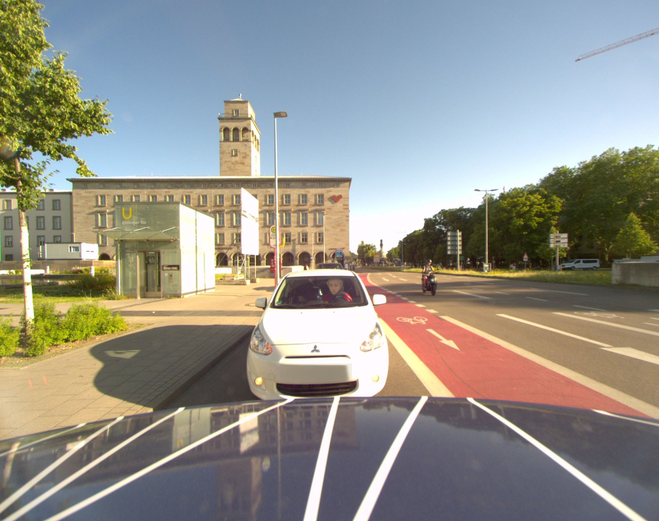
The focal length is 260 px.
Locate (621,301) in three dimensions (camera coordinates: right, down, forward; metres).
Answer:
(10.48, 1.48, 8.88)

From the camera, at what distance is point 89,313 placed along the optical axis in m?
6.08

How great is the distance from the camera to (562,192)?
171 ft

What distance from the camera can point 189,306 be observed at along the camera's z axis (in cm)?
1006

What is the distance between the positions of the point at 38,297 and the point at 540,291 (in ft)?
76.6

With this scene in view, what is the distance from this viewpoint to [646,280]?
35.0 feet

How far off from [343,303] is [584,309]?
879 cm

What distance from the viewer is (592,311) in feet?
24.9

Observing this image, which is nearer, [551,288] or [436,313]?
[436,313]

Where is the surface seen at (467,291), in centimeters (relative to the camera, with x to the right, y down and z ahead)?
(729, 167, 1339)

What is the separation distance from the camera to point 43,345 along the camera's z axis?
185 inches

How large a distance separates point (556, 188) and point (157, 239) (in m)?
81.0

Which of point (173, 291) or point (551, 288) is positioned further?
point (551, 288)

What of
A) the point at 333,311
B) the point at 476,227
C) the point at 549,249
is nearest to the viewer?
the point at 333,311

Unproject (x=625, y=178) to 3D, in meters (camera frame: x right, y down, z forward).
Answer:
(59.85, -16.46, 50.66)

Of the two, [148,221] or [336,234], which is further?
[336,234]

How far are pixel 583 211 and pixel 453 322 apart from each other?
6798 centimetres

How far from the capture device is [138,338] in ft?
19.4

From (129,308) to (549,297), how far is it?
648 inches

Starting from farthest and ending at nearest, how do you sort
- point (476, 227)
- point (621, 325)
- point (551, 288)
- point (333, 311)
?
1. point (476, 227)
2. point (551, 288)
3. point (621, 325)
4. point (333, 311)

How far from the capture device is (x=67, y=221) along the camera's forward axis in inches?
2388

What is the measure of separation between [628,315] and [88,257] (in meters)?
64.3

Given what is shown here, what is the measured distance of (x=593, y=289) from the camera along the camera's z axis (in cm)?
1215
